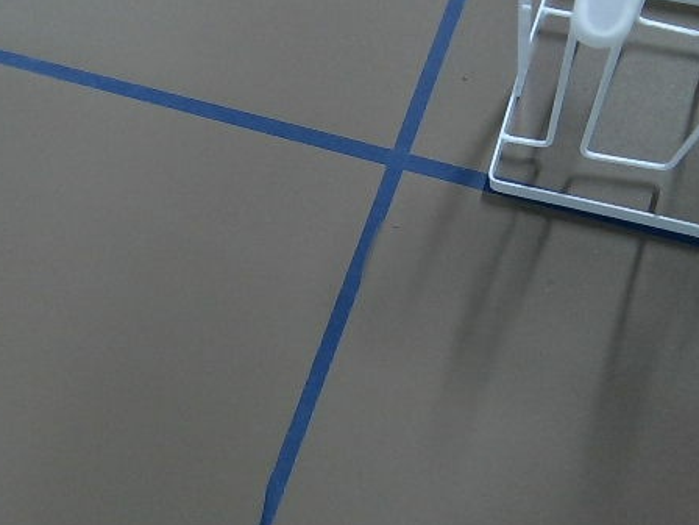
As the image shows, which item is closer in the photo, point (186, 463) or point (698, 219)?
point (698, 219)

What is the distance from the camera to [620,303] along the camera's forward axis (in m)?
0.365

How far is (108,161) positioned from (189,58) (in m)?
0.084

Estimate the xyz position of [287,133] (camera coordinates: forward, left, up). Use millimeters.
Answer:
(429, 37, 77)

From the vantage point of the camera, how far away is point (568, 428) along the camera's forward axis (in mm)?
357

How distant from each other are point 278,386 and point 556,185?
18.4 centimetres

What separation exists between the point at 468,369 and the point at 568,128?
13.9 cm

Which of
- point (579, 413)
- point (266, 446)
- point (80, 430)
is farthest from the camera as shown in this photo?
point (80, 430)

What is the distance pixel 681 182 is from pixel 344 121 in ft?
0.604

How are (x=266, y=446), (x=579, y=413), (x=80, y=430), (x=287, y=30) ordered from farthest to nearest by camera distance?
(x=287, y=30) → (x=80, y=430) → (x=266, y=446) → (x=579, y=413)

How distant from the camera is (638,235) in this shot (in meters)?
0.370

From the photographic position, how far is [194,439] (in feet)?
1.302

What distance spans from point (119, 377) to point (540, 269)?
243mm

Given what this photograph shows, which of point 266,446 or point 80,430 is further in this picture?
point 80,430

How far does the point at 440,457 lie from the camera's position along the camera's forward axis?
36.6 cm

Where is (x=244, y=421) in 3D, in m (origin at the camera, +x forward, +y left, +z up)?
(0.393, 0.057, -0.086)

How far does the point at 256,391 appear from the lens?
0.395 m

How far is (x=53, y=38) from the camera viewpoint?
48.6 cm

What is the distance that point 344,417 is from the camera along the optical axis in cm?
38.1

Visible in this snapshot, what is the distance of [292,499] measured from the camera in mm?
378

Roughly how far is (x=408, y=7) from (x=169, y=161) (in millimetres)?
173

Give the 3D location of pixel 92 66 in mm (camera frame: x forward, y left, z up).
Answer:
(473, 171, 130)
